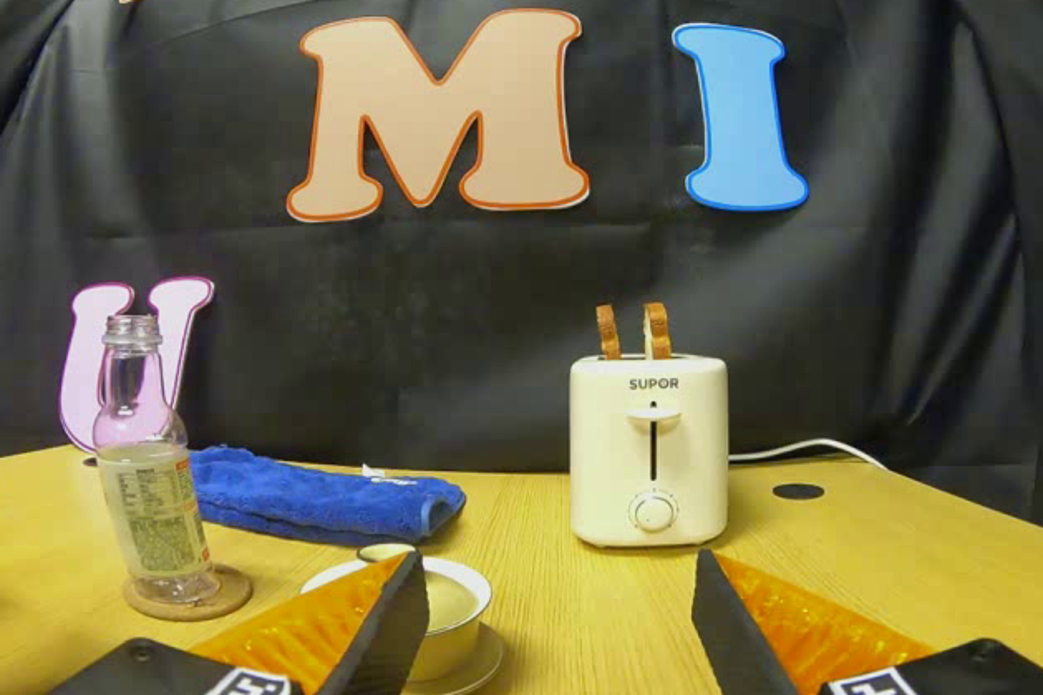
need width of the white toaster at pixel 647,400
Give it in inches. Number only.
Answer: 4.9
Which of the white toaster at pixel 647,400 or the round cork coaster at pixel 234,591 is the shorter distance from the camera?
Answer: round cork coaster
